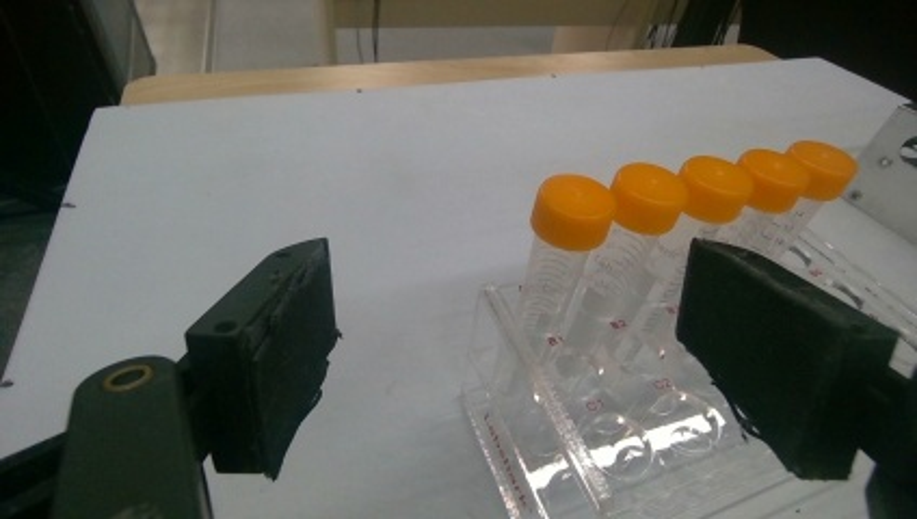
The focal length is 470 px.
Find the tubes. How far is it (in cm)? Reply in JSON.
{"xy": [649, 200], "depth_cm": 12.7}
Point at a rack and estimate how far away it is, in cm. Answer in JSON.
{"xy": [563, 431], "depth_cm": 12.7}
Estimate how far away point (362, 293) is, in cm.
25.1
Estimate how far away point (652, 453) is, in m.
0.13
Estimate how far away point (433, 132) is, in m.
0.38
